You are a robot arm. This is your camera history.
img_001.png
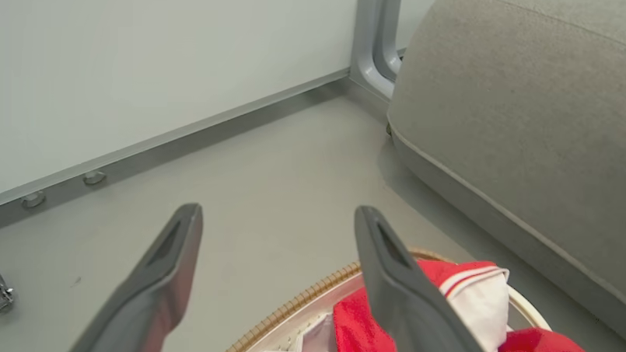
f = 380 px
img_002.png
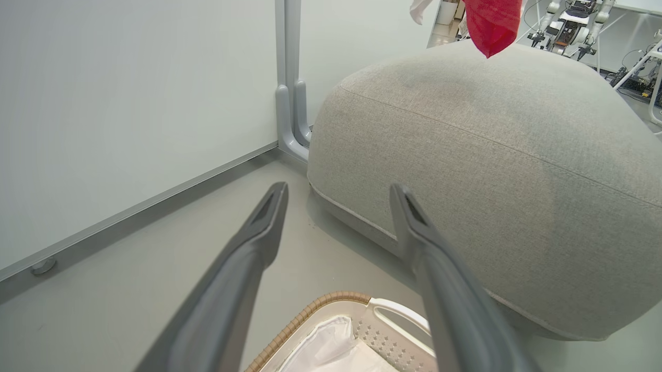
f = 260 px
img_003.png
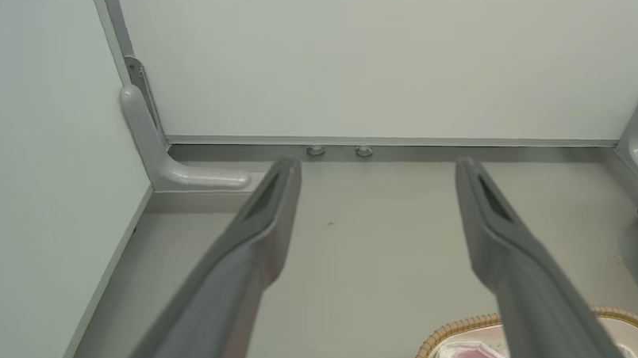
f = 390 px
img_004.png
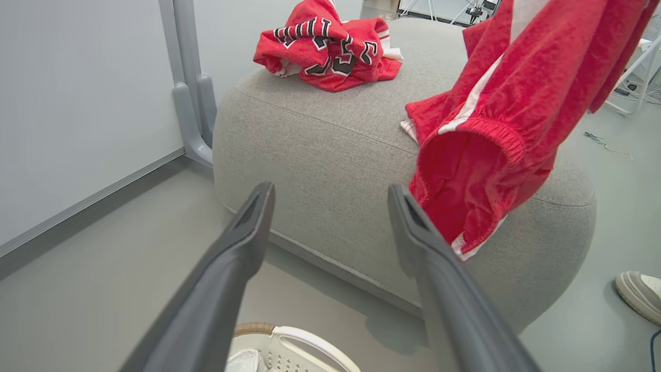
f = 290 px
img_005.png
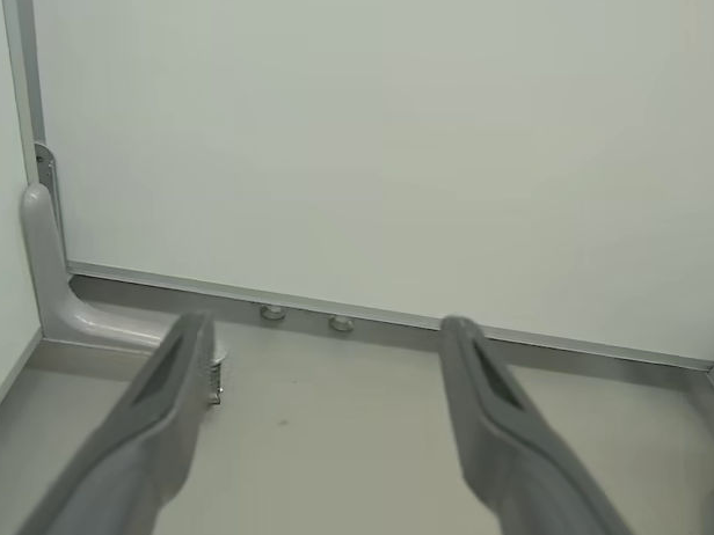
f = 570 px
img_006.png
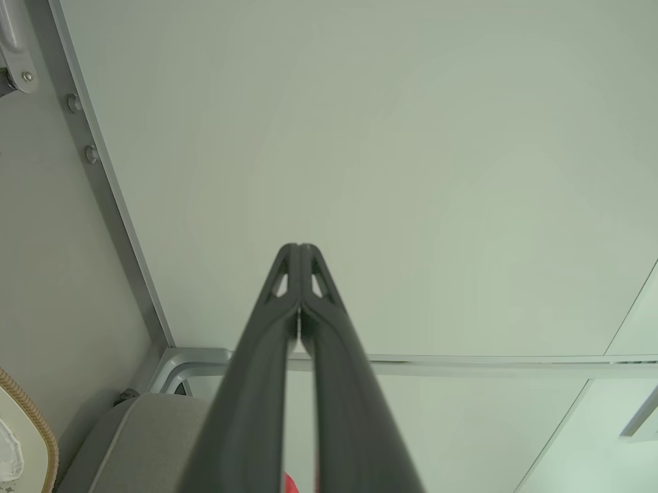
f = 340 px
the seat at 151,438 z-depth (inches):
21
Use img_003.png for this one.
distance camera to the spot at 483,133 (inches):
28
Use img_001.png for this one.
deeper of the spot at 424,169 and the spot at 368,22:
spot at 368,22
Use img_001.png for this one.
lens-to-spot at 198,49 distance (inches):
22
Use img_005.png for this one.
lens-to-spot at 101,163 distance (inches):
23
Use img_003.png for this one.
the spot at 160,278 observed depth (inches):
23
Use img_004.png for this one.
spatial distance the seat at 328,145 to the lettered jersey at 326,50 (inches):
5
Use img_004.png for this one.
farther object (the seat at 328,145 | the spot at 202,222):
spot at 202,222
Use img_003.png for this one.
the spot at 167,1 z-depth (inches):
21
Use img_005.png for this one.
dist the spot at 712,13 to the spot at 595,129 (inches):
5
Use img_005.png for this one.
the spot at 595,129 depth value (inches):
24
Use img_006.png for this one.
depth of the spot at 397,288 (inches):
30
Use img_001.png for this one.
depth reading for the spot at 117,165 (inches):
25
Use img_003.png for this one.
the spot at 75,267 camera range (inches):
17
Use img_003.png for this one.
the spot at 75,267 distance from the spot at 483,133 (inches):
25
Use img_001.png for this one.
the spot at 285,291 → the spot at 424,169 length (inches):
10
